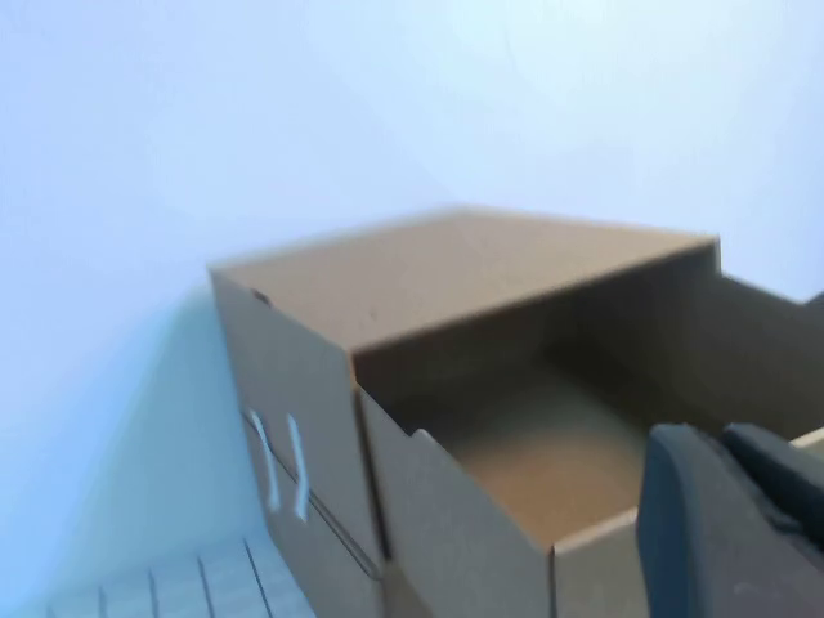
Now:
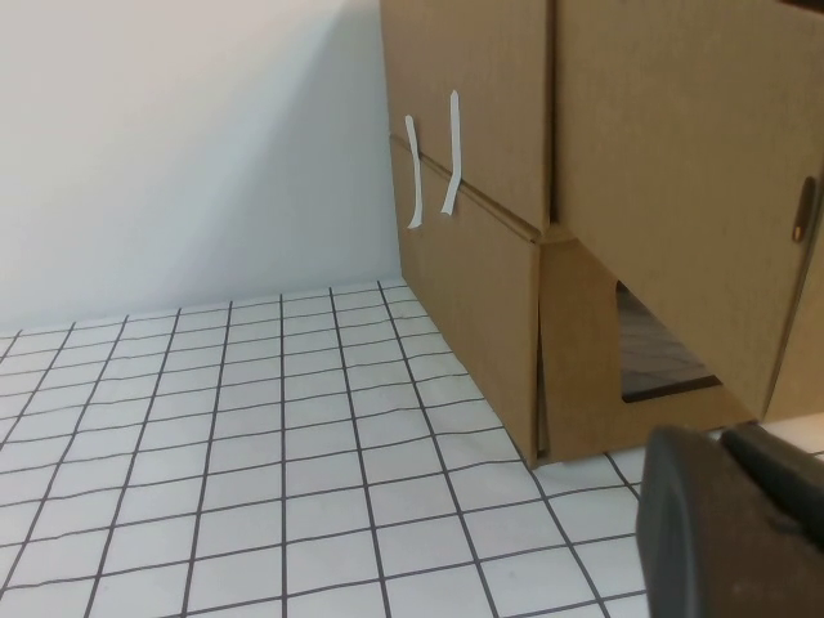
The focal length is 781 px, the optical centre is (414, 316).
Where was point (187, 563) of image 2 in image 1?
out of view
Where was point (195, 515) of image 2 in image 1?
out of view
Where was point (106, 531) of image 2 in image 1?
out of view
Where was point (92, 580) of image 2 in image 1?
out of view
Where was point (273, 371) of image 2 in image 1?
out of view
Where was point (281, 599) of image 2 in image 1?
out of view
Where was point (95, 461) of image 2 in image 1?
out of view
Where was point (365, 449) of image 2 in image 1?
out of view
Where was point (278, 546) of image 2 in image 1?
out of view
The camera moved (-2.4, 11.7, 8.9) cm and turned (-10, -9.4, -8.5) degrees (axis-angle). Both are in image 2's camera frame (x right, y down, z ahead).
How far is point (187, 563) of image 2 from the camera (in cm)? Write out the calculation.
In image 1: out of view, so can't triangulate
Depth by eye ≈ 44.1 cm
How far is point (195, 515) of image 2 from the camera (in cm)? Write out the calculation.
In image 1: out of view, so can't triangulate
Depth by eye ≈ 48.2 cm
